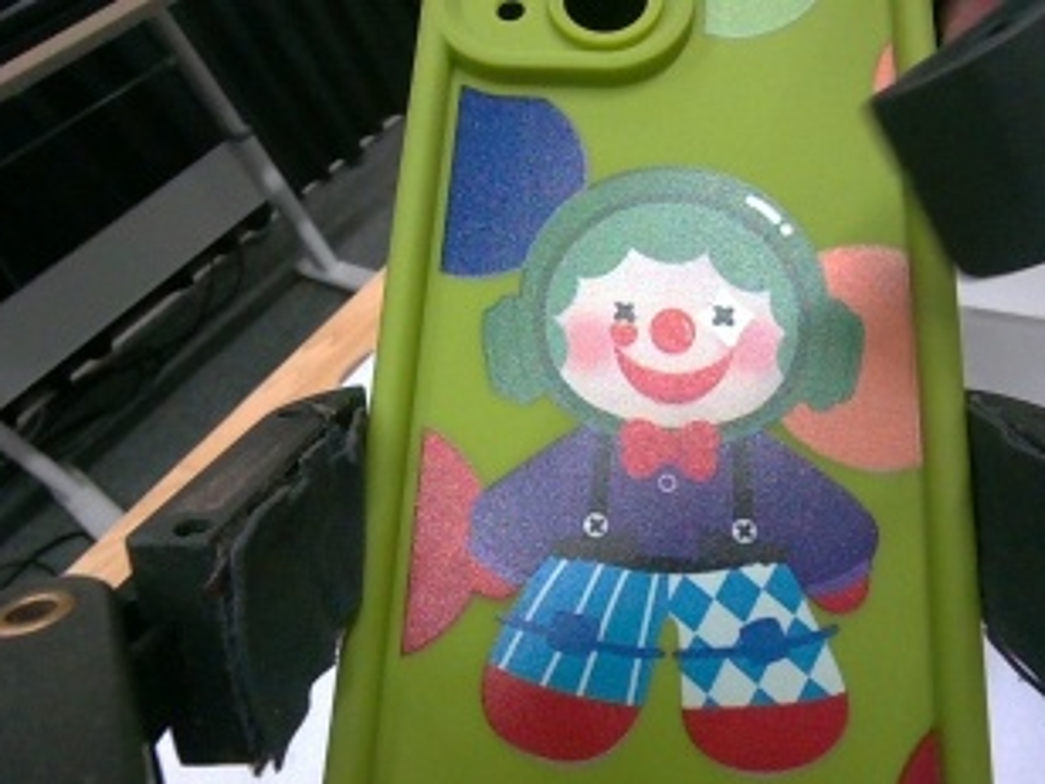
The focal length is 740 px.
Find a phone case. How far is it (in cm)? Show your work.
Location: (670, 629)
Edges: (374, 407), (961, 407)
Size in the image = 961 - 374 = 587 px
Actual size ≈ 6.8 cm
Distance = focal length * actual size / size in the image = 740 * 6.8 / 587 = 8.6 cm
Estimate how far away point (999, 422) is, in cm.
7.9
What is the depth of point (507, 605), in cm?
8.2
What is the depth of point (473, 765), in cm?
7.8
